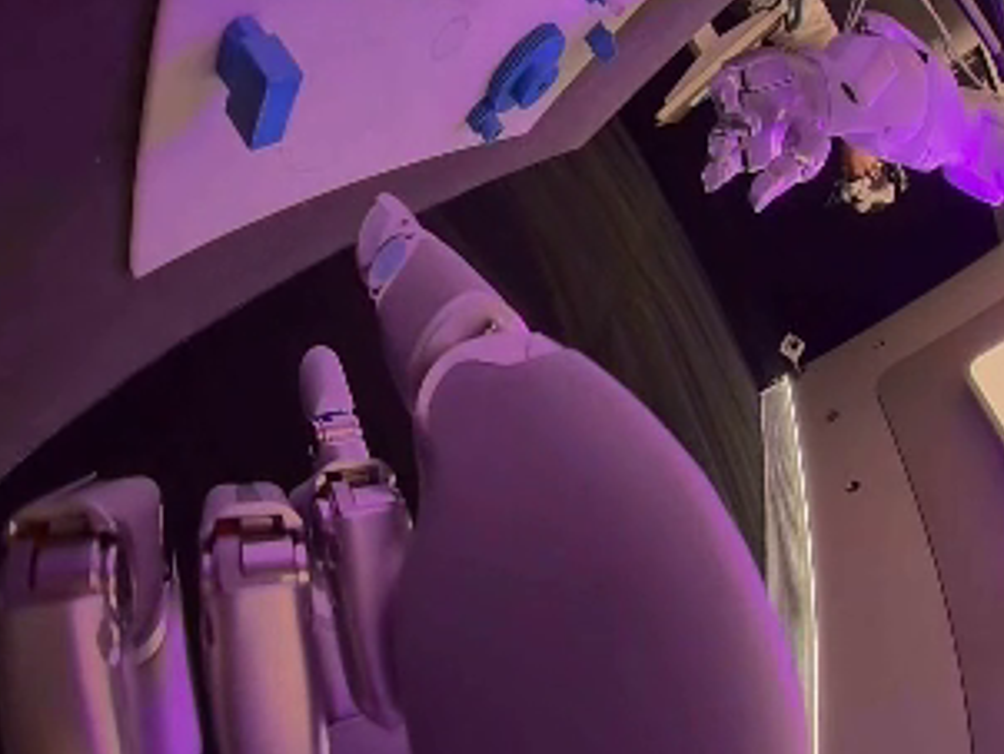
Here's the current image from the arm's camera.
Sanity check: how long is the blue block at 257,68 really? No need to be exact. 30 millimeters
